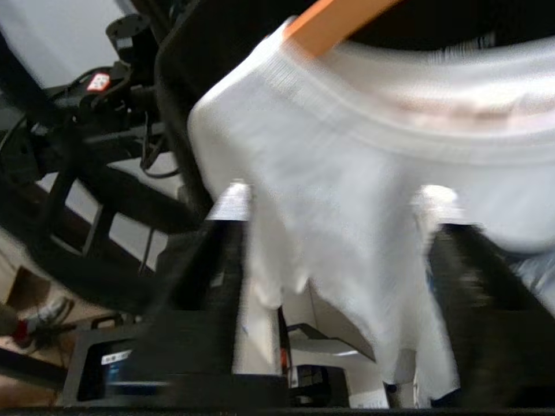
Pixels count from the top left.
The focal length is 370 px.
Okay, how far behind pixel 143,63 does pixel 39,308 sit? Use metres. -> About 1.06 m.
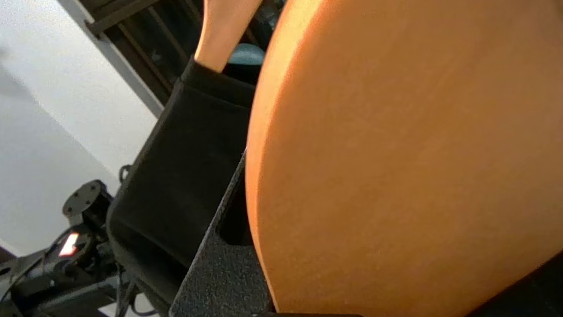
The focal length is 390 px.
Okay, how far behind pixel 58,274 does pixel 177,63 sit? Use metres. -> About 0.90 m.
